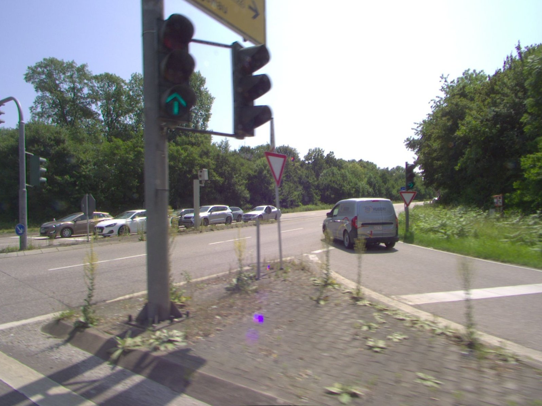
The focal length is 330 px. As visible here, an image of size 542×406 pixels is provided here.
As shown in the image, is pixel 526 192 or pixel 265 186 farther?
pixel 265 186

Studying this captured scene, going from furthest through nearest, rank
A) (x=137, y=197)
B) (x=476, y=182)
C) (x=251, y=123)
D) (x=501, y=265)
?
1. (x=137, y=197)
2. (x=476, y=182)
3. (x=501, y=265)
4. (x=251, y=123)

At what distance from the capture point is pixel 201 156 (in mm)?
45222

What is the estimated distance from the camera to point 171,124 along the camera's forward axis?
3903mm

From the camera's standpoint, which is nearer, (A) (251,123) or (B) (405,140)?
(A) (251,123)

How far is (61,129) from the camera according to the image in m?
39.4

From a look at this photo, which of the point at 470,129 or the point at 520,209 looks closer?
the point at 520,209

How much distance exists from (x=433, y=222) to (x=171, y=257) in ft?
55.0

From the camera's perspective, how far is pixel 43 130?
124 feet

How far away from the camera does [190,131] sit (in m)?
4.25

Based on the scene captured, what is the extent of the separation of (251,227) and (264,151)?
50.6ft

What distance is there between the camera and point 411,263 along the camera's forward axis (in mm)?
8984

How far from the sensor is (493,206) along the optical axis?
19.6 m

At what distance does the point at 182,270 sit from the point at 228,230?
12548mm

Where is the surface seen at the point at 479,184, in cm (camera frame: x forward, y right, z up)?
(2411, 1526, 129)

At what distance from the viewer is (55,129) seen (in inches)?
1544

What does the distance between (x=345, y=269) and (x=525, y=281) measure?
370 cm

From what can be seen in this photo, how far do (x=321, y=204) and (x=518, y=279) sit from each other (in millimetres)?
69744

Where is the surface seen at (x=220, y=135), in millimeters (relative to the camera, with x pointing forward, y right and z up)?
(4319, -652, 842)

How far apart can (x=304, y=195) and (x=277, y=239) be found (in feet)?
192

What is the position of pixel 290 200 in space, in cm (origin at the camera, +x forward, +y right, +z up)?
(6688, 390, 42)

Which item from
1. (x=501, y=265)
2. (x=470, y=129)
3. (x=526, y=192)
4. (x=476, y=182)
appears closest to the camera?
(x=501, y=265)

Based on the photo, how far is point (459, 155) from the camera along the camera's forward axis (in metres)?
26.1
